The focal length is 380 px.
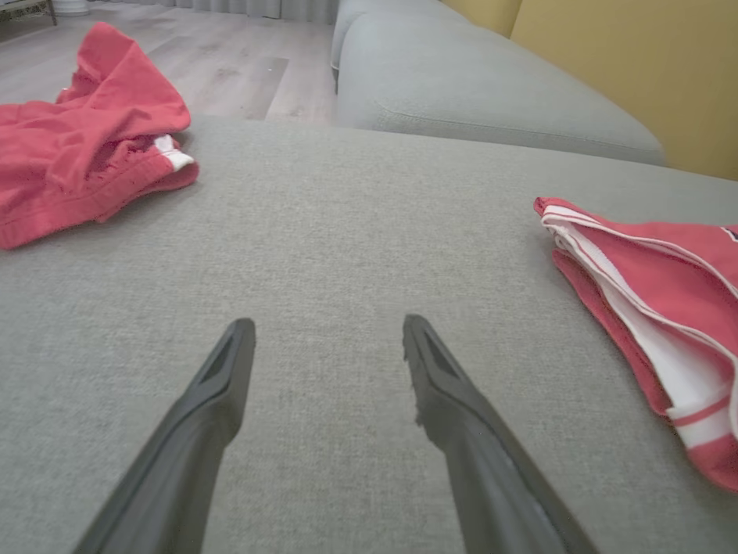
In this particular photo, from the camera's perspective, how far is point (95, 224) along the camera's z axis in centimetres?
22.9

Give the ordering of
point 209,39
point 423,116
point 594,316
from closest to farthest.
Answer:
point 594,316
point 423,116
point 209,39

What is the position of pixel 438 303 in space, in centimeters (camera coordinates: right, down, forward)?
(4.0, 1.5, 22.4)

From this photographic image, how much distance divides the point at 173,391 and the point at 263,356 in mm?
43

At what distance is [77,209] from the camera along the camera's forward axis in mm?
207

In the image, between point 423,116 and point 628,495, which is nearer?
point 628,495

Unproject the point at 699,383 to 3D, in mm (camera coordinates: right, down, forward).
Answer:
(151, 49, 183)

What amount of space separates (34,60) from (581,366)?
248.0 centimetres

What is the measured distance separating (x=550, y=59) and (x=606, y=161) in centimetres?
99.2

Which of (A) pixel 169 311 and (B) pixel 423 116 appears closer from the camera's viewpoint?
(A) pixel 169 311

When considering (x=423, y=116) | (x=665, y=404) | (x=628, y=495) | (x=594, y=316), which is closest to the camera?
(x=628, y=495)

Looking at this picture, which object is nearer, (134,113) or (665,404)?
(665,404)

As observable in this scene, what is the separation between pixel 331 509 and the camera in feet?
0.466

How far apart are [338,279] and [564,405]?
133mm

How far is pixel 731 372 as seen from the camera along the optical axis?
0.584 feet

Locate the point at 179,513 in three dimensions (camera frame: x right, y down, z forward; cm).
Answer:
(-3.0, 3.8, 5.6)

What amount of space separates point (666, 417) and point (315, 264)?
0.198m

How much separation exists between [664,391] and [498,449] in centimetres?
17.5

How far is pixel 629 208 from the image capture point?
1.142 feet

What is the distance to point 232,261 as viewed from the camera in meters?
0.222

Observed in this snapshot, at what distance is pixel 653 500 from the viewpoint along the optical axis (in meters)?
0.169

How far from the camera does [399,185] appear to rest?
12.67 inches

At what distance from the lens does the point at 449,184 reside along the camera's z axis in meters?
0.334
